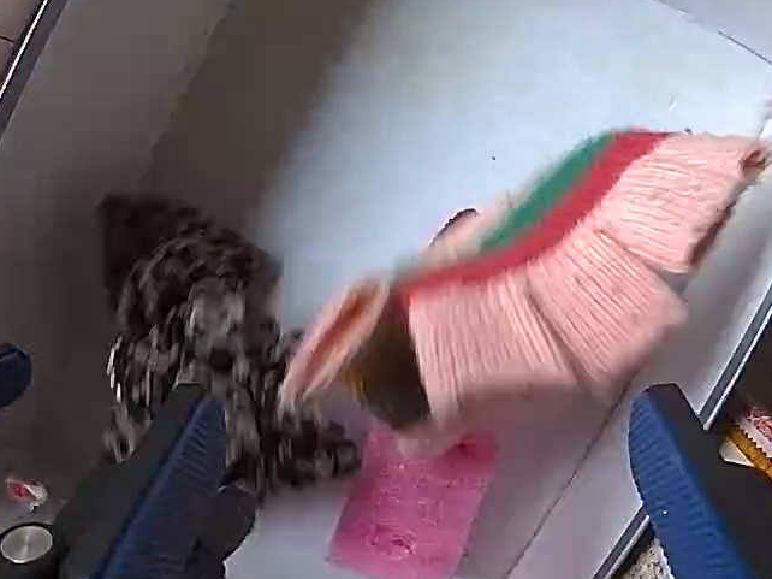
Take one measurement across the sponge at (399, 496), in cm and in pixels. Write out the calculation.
Actual span ≈ 4.3 cm
Edge pixels: (356, 481), (476, 523)
Span in pixels = √((476 - 356)² + (523 - 481)²) = 127 px
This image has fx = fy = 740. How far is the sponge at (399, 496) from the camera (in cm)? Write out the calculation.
Depth = focal length × actual span / span in pixels = 740 × 4.3 / 127 = 25.1 cm
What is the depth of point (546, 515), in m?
0.248
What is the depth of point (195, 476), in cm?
9.9
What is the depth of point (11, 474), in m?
0.247
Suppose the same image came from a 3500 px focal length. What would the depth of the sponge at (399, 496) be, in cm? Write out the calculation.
Depth = focal length × actual span / span in pixels = 3500 × 4.3 / 127 = 118.5 cm
